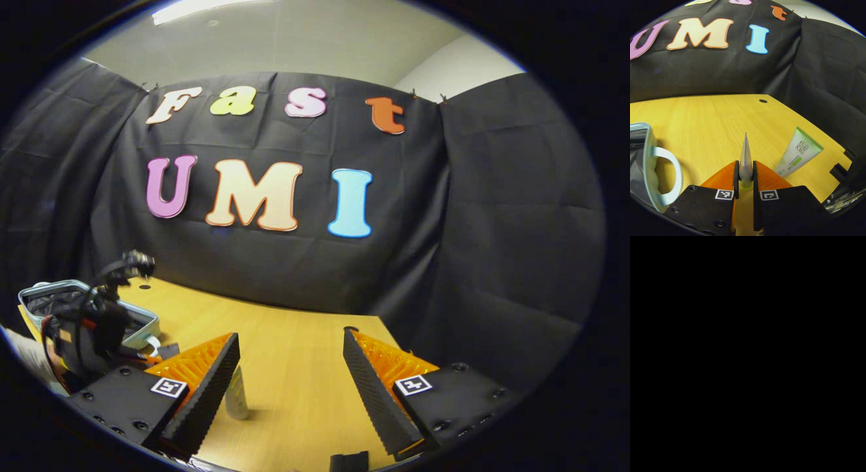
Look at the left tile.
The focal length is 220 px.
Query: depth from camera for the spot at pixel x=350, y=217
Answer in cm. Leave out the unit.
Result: 81.0
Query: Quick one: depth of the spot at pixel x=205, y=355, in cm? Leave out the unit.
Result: 9.8
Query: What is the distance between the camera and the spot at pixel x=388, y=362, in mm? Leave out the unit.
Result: 98
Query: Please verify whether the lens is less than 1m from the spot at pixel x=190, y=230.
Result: Yes.
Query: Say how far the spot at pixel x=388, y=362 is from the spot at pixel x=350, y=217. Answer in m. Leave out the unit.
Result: 0.737
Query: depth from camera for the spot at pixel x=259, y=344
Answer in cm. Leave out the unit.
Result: 48.6
